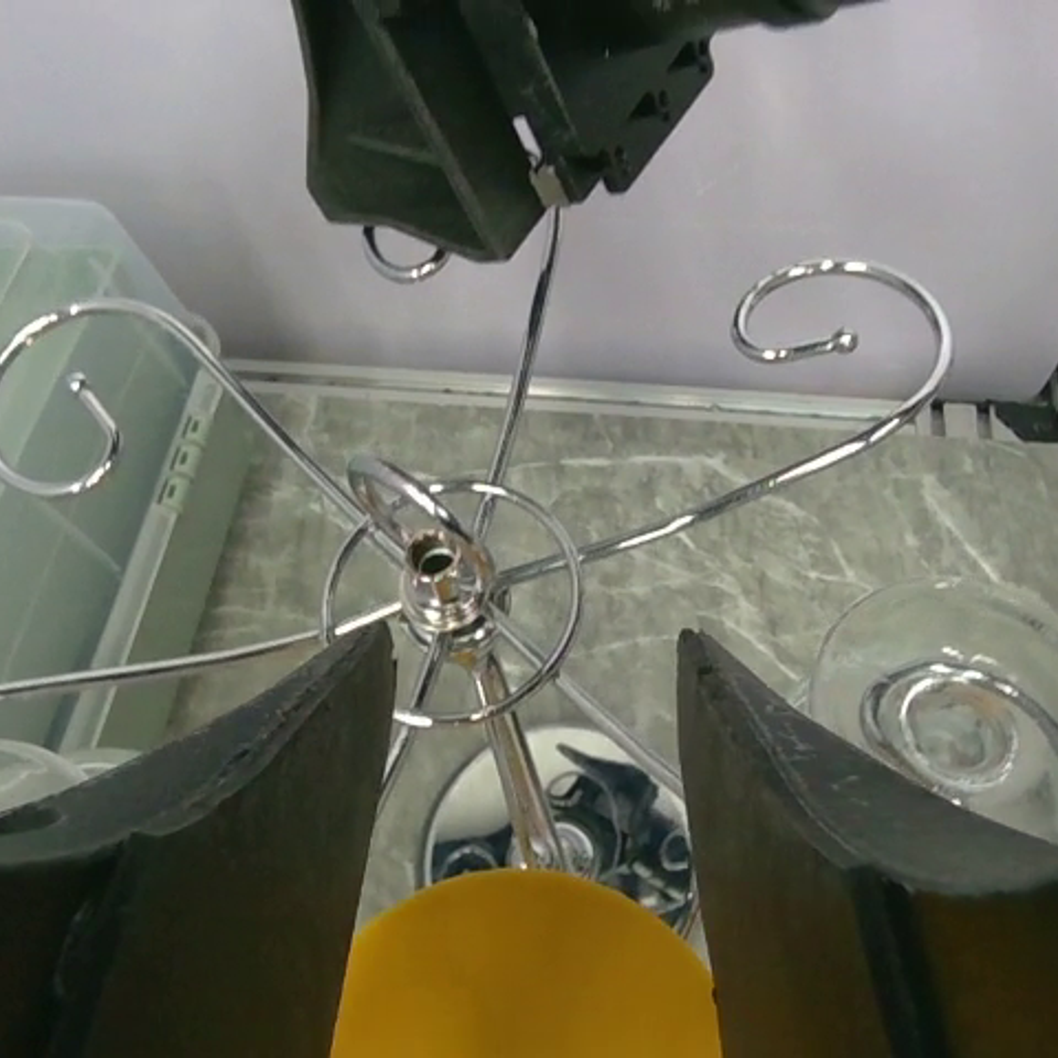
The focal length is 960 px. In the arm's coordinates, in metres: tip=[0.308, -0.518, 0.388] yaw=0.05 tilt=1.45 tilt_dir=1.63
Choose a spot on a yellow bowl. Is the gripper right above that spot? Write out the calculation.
Yellow bowl: pixel (516, 964)
Where the gripper would land: (611, 975)
Gap right in the picture ≈ -0.004 m
Gap up in the picture ≈ -0.042 m
Picture right, in the arm's axes = (cos(yaw), sin(yaw)) = (cos(0.05), sin(0.05)) = (0.999, 0.050)
Picture up, in the arm's axes = (-sin(yaw), cos(yaw)) = (-0.050, 0.999)
Move = gap right × picture right + gap up × picture up = -0.004 × (0.999, 0.050) + (-0.042) × (-0.050, 0.999) = (-0.002, -0.042) m
Target = tip + move = (0.308, -0.518) + (-0.002, -0.042) = (0.306, -0.560) m
Length of the move = √((-0.002)² + (-0.042)²) = 0.042 m
Lined up (within 0.02 m)? 0.042 ≥ 0.02, so no
